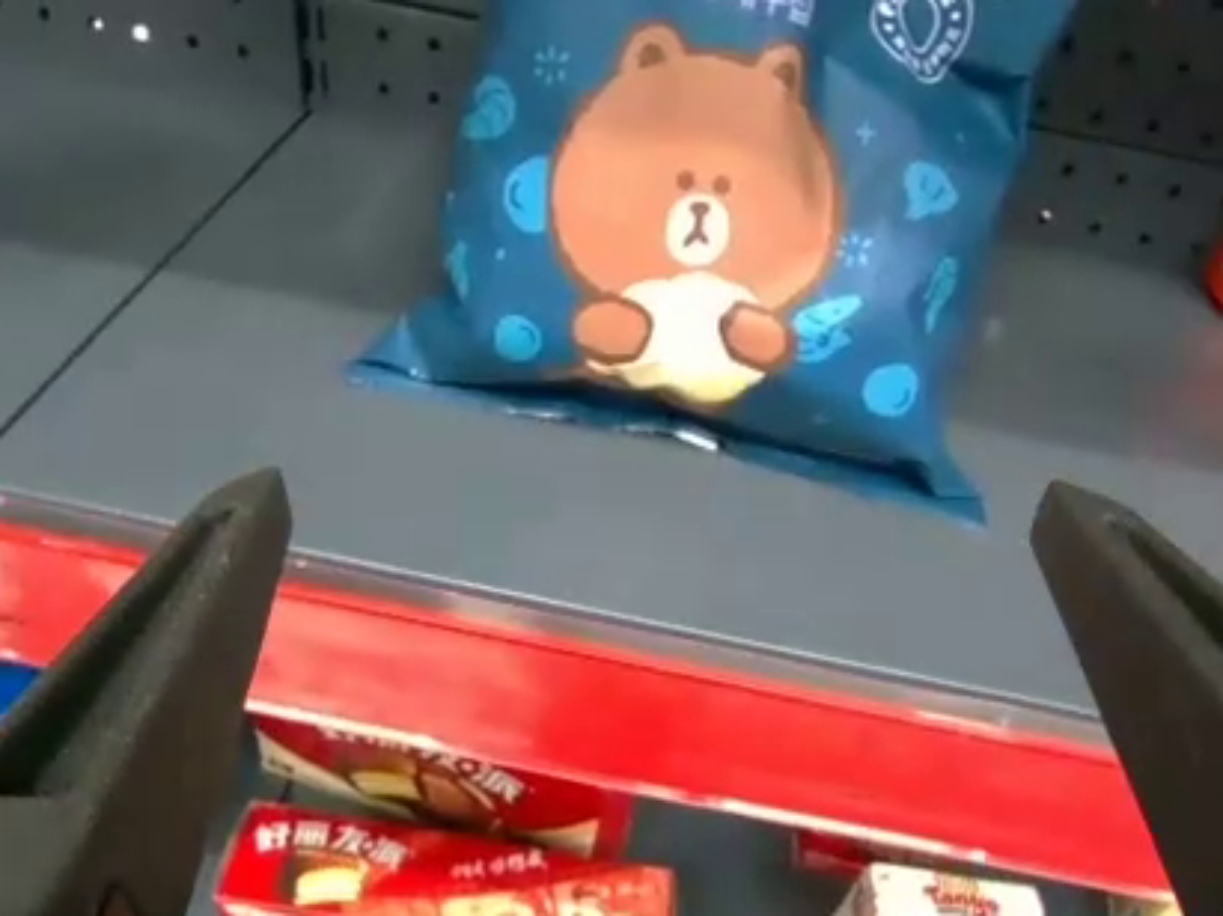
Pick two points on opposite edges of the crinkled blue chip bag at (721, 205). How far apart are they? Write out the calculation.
Actual size ~ 16.7 cm
Opposite edges: (455, 159), (986, 252)
Size in pixels = sqrt((986 - 455)**2 + (252 - 159)**2) = 539 px
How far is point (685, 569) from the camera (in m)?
0.28
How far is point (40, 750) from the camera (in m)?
0.08
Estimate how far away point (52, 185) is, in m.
0.39
